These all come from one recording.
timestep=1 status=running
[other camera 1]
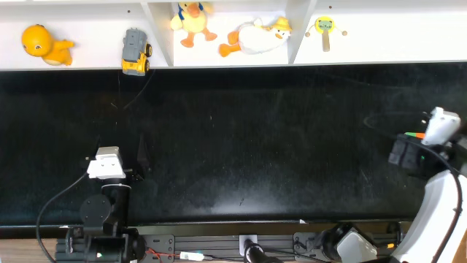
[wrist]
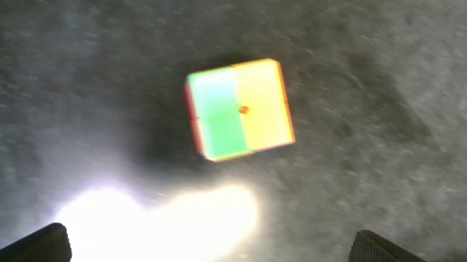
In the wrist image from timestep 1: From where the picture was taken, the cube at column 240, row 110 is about 17.3 centimeters away.
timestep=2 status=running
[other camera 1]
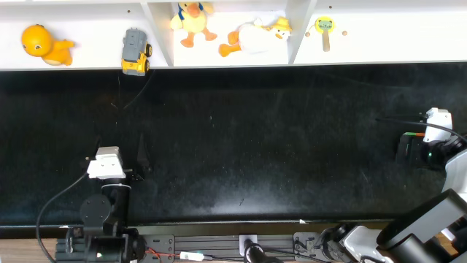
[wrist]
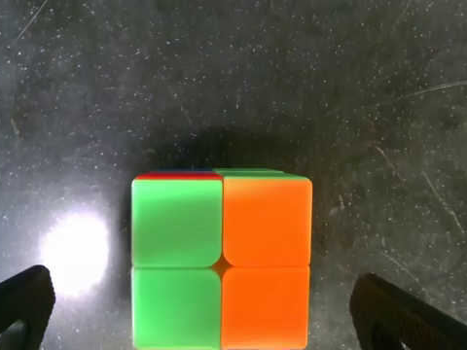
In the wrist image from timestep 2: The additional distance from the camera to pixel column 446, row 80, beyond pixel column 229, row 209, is 6.0 centimeters.
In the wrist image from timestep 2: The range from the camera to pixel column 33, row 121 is 12.9 centimeters.
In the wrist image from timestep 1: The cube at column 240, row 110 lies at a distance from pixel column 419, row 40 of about 18.1 centimeters.
